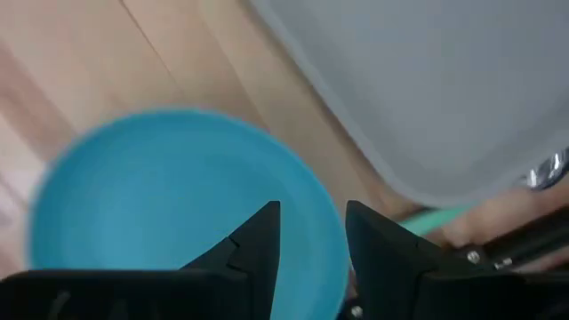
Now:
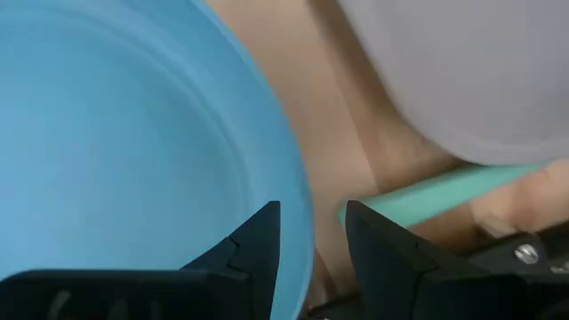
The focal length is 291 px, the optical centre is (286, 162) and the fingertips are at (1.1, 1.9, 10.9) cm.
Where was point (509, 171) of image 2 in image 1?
[458, 209]
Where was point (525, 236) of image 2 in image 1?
[473, 246]
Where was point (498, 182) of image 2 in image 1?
[452, 216]
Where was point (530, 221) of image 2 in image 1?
[481, 238]
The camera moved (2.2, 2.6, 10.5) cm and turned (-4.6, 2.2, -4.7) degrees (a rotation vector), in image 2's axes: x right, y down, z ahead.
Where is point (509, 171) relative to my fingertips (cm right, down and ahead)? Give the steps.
Match in image 1: (458, 209)
Lens distortion: small
Corrected for the turn = (458, 209) rotated by (4.6, -2.2, 4.7) degrees = (438, 198)
Parallax in x = 438 - 509 = -71 px
Pixels from centre = 438 - 286 = 152 px
Depth = (focal length × move right - pixels from centre × move ahead) / parallax = (291 × 2.2 - 152 × 10.5) / (-71) = (640.2 - 1596) / (-71) = -955.8 / (-71) = 13.5 cm
Right of the camera ≈ 10.5 cm
Down from the camera ≈ 0.4 cm
Offset = (right, down, depth) - fingertips = (10.5, 0.4, 13.5) - (1.1, 1.9, 10.9) = (9.4, -1.5, 2.6) cm
Would closing now pinch that exact spot? no
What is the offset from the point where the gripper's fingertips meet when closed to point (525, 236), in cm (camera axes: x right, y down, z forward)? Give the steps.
Match in image 1: (473, 246)
Lens distortion: small
Corrected for the turn = (473, 246) rotated by (4.6, -2.2, 4.7) degrees = (448, 233)
Parallax in x = 448 - 525 = -77 px
Pixels from centre = 448 - 286 = 162 px
Depth = (focal length × move right - pixels from centre × move ahead) / parallax = (291 × 2.2 - 162 × 10.5) / (-77) = (640.2 - 1701) / (-77) = -1060.8 / (-77) = 13.8 cm
Right of the camera ≈ 11.5 cm
Down from the camera ≈ 3.6 cm
Offset = (right, down, depth) - fingertips = (11.5, 3.6, 13.8) - (1.1, 1.9, 10.9) = (10.4, 1.7, 2.9) cm
Would closing now pinch that exact spot? no
